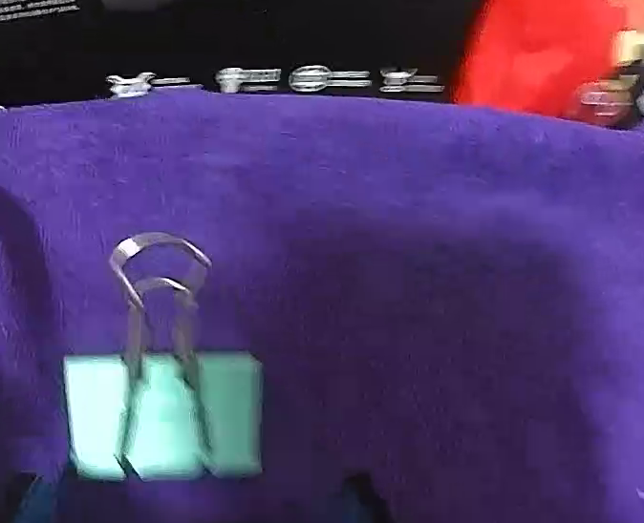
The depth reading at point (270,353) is 142 millimeters.
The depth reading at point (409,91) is 224 millimeters.
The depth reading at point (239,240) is 153 millimeters.
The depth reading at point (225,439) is 124 millimeters.
